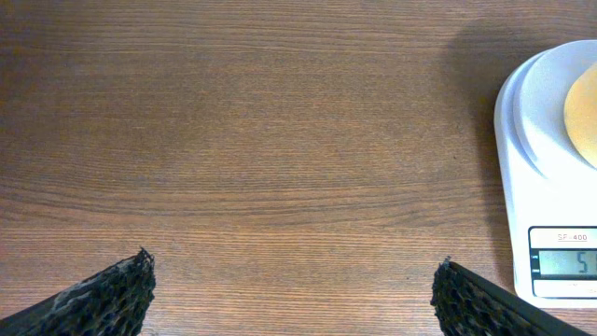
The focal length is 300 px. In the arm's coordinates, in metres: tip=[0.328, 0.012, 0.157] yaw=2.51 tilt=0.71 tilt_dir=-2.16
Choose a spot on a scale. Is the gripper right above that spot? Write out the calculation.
Scale: pixel (548, 175)
Going straight down, the gripper lands at: (304, 258)
Gap right in the image ≈ 0.196 m
Gap up in the image ≈ 0.066 m
Image right, in the arm's axes = (cos(yaw), sin(yaw)) = (cos(2.51), sin(2.51)) = (-0.807, 0.590)
Image up, in the arm's axes = (-sin(yaw), cos(yaw)) = (-0.590, -0.807)
Move = gap right · image right + gap up · image up = 0.196 · (-0.807, 0.590) + 0.066 · (-0.590, -0.807) = (-0.197, 0.062) m
New position = tip + move = (0.328, 0.012) + (-0.197, 0.062) = (0.131, 0.074) m
Length of the move = √((-0.197)² + 0.062²) = 0.207 m
Lined up (within 0.02 m)? 0.207 ≥ 0.02, so no
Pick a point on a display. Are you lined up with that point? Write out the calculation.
Display: pixel (562, 262)
Going straight down, the gripper lands at: (304, 258)
Gap right in the image ≈ 0.203 m
Gap up in the image ≈ -0.001 m
Image right, in the arm's axes = (cos(yaw), sin(yaw)) = (cos(2.51), sin(2.51)) = (-0.807, 0.590)
Image up, in the arm's axes = (-sin(yaw), cos(yaw)) = (-0.590, -0.807)
Move = gap right · image right + gap up · image up = 0.203 · (-0.807, 0.590) + (-0.001) · (-0.590, -0.807) = (-0.163, 0.121) m
New position = tip + move = (0.328, 0.012) + (-0.163, 0.121) = (0.165, 0.133) m
Length of the move = √((-0.163)² + 0.121²) = 0.203 m
Lined up (within 0.02 m)? 0.203 ≥ 0.02, so no
